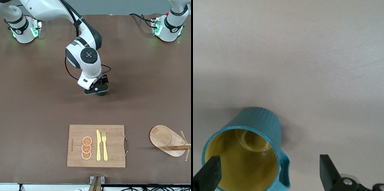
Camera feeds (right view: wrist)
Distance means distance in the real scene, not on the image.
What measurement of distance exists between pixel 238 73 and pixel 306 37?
0.369 feet

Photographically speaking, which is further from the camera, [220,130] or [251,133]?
[251,133]

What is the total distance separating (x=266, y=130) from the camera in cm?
17.9

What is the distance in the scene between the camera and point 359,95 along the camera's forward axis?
0.254m

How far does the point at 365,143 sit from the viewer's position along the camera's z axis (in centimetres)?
26.4

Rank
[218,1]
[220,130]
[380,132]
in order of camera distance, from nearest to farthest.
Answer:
[220,130]
[218,1]
[380,132]

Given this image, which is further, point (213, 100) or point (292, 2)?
point (213, 100)

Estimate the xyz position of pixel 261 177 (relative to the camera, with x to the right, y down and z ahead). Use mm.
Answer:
(-34, 100, 202)

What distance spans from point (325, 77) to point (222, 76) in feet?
0.506

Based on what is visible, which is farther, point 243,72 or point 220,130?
point 243,72

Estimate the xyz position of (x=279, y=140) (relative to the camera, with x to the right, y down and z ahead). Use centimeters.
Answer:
(-1.1, 5.5, 20.5)

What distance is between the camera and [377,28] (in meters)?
0.240

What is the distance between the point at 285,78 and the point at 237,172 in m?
0.141

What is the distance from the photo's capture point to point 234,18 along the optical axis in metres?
0.235

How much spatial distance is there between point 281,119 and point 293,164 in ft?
0.257

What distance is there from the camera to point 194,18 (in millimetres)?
235

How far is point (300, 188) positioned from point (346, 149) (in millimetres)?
102

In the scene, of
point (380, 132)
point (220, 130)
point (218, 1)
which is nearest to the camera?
point (220, 130)

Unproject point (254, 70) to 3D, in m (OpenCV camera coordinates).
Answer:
(-0.051, -0.037, 0.247)

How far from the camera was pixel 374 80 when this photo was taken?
0.250m

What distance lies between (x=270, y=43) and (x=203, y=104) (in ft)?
0.457

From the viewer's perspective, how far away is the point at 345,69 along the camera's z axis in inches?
9.79

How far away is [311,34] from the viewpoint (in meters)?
0.240
